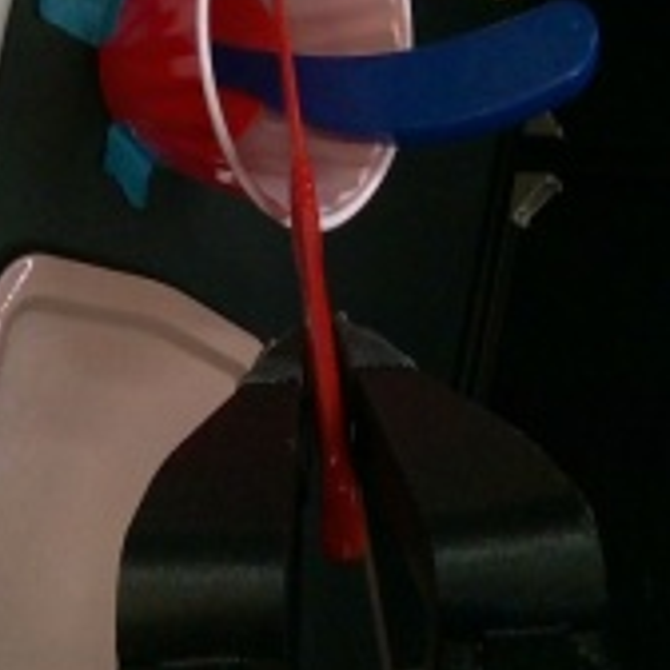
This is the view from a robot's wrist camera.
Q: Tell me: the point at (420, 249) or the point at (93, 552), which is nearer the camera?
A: point at (93, 552)
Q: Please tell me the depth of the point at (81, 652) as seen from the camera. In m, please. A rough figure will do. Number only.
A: 0.29
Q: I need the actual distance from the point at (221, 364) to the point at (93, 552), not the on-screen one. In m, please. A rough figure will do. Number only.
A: 0.09
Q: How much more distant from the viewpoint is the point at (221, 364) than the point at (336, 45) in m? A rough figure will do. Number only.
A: 0.08
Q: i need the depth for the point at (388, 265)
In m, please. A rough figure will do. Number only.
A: 0.40
